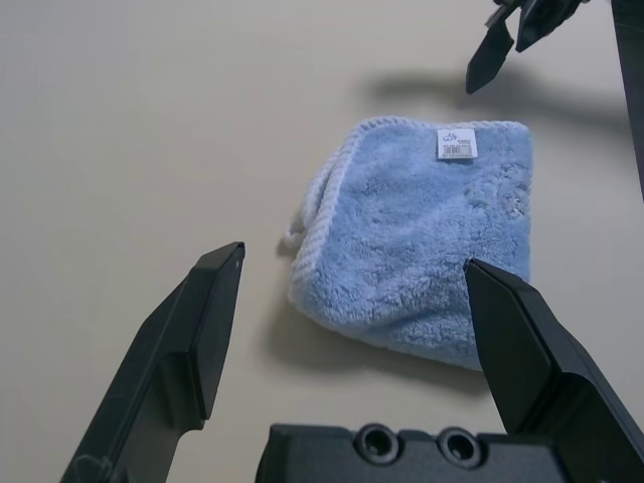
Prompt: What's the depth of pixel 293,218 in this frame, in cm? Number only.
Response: 26

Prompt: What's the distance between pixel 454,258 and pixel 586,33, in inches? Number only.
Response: 14

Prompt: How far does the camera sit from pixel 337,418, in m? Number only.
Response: 0.19

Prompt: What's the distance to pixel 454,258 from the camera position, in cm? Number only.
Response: 22

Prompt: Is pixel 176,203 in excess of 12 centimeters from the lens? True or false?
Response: true

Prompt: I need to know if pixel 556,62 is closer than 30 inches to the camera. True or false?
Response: true

